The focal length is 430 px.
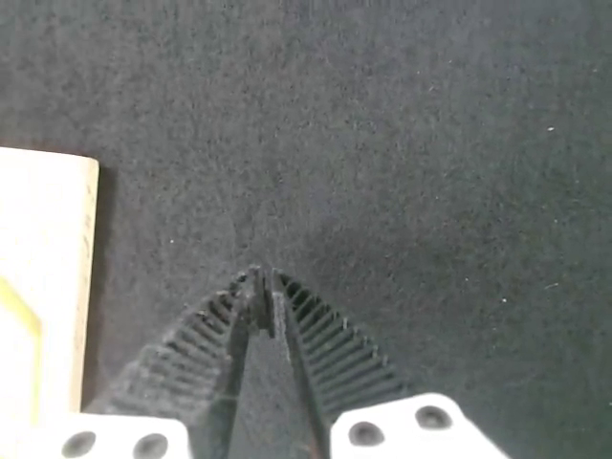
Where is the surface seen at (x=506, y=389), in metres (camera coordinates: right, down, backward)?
(0.073, 0.060, -0.156)

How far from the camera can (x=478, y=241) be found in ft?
0.50

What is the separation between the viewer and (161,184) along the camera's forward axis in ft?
0.49

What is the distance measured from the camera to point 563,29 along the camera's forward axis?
151 mm

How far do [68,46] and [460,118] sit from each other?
135 mm

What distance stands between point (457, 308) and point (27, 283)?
0.482 feet

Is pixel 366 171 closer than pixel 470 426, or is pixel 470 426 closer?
pixel 470 426

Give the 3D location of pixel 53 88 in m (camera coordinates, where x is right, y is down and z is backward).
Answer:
(-0.082, -0.044, -0.146)

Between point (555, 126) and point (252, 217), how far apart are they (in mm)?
110

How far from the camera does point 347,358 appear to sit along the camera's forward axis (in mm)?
92

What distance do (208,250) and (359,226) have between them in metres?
0.05

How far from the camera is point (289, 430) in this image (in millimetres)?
153

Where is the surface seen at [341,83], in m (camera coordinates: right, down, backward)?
(0.014, -0.047, -0.149)

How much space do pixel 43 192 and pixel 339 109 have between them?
10.3cm

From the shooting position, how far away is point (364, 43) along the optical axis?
0.487ft

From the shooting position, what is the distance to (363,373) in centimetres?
8.8

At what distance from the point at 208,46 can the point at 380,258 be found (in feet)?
0.30

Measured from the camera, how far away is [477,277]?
0.503ft

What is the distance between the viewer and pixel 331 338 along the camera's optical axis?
0.321 ft

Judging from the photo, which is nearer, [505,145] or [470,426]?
[470,426]
